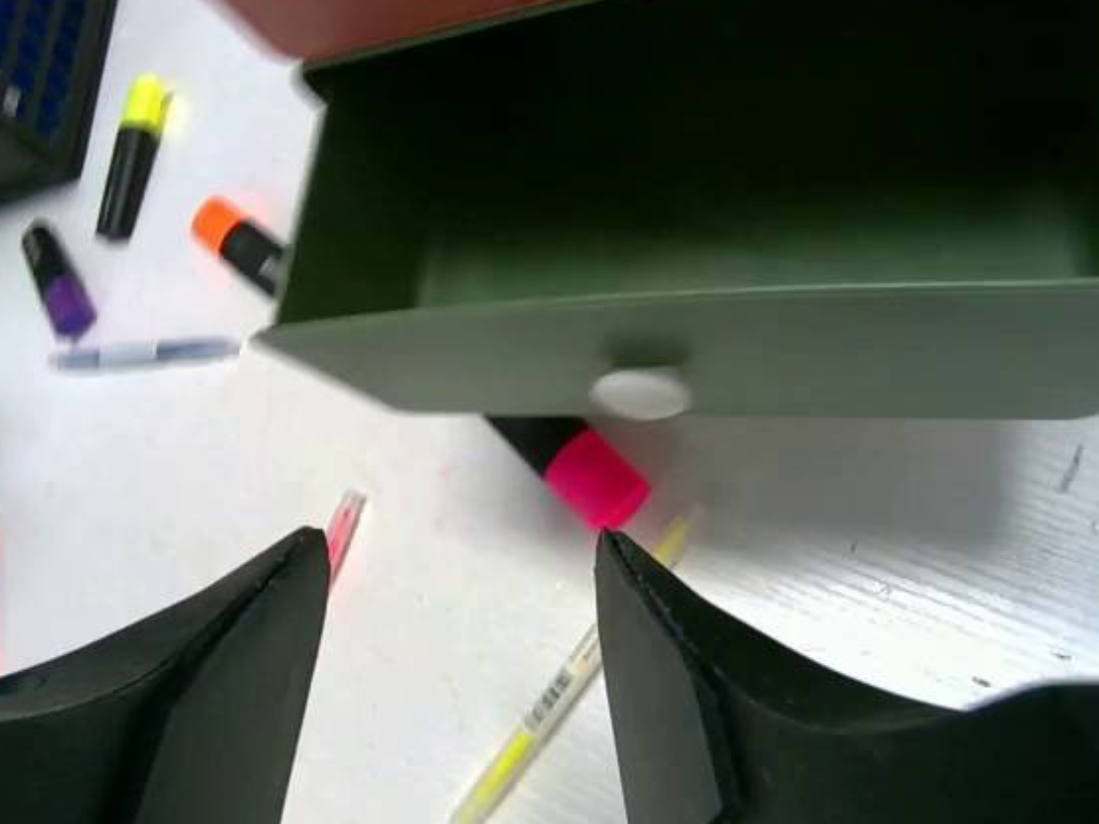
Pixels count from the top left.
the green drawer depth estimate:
200 millimetres
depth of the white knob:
170 millimetres
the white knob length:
23 millimetres
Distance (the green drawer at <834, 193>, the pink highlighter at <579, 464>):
123 millimetres
